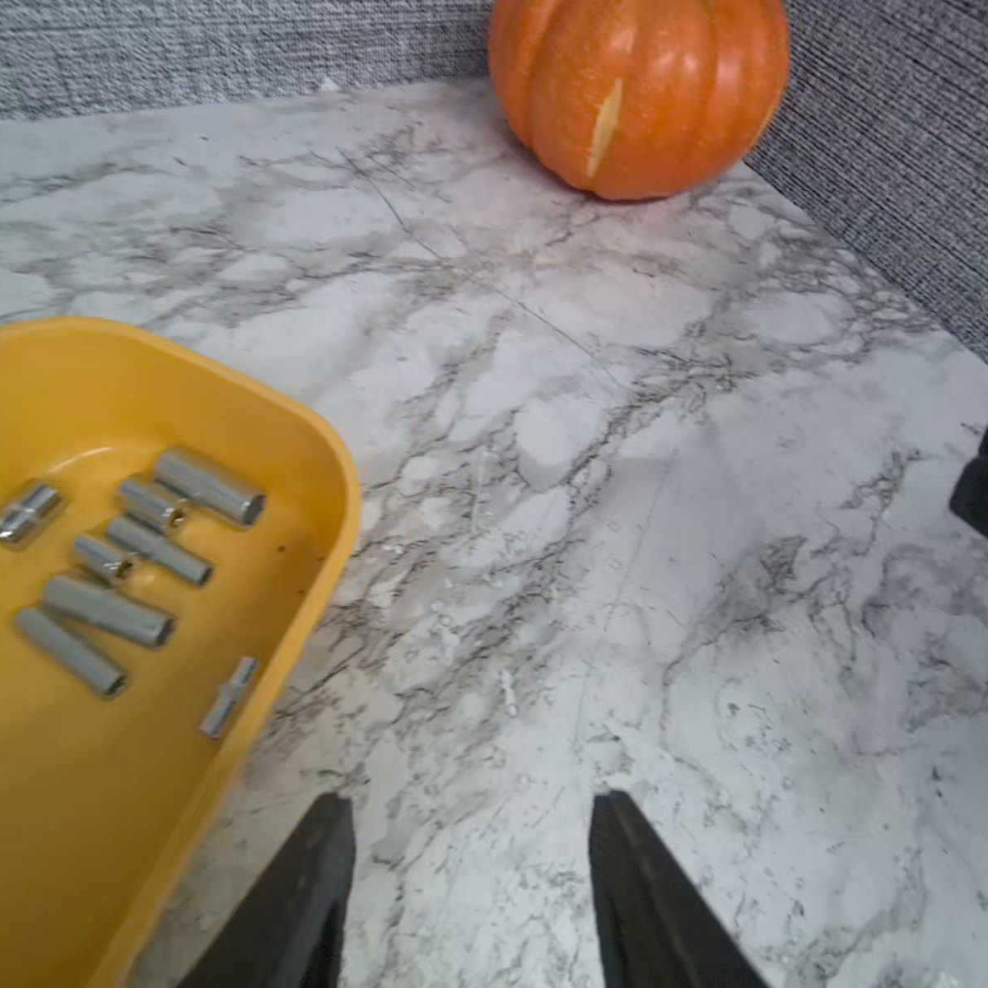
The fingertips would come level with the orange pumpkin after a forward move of 0.35 m.
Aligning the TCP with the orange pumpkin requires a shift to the right.
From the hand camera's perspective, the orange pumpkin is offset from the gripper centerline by 0.15 m up.
